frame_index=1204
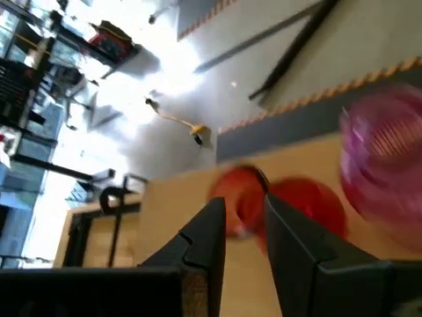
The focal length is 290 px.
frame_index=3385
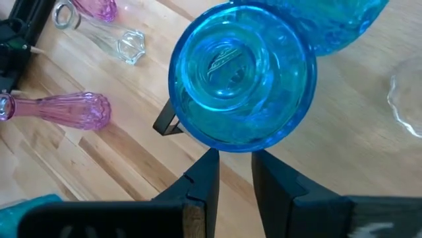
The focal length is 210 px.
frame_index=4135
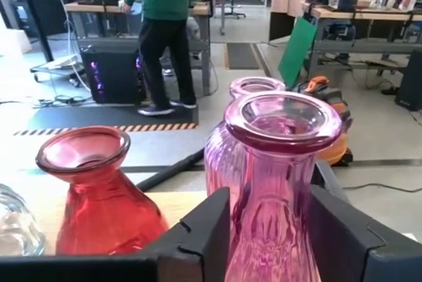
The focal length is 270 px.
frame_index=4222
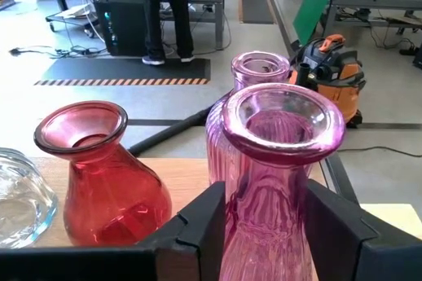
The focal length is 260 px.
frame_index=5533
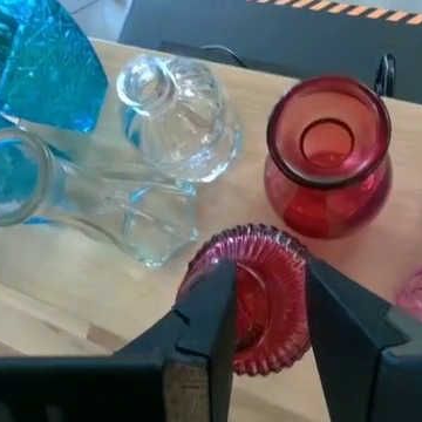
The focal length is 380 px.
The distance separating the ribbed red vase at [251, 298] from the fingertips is 0.4 inches.
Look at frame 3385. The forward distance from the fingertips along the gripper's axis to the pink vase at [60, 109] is 8.3 inches.
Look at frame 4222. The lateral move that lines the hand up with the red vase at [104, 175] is 3.5 inches left.
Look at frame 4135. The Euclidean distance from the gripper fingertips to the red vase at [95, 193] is 3.7 inches.
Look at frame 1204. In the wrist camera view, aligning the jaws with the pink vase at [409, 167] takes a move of 2.5 inches right and 0.5 inches up.
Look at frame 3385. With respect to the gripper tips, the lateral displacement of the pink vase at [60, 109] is 9.8 inches left.
